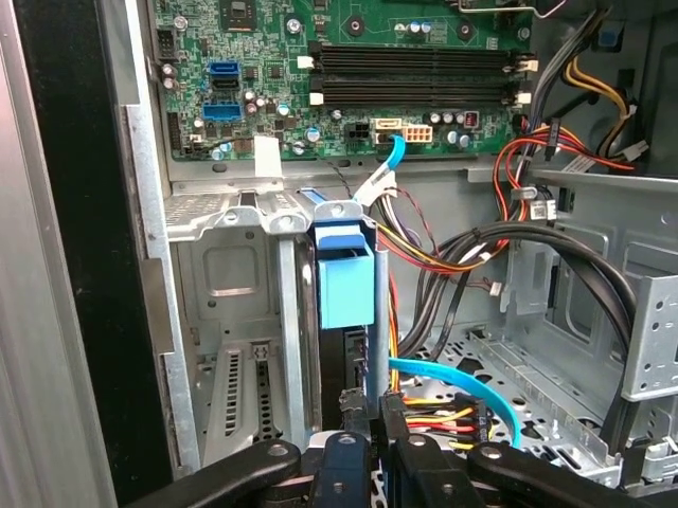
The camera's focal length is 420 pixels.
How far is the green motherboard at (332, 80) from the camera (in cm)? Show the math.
Real size ≈ 23.8 cm
Opposite edges: (162, 80), (520, 80)
Size in pixels = 520 - 162 = 358 px
Distance from the camera = focal length * real size / size in pixels = 420 * 23.8 / 358 = 27.9 cm
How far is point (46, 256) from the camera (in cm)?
28.3
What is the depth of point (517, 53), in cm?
28.5
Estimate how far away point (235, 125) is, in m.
0.267
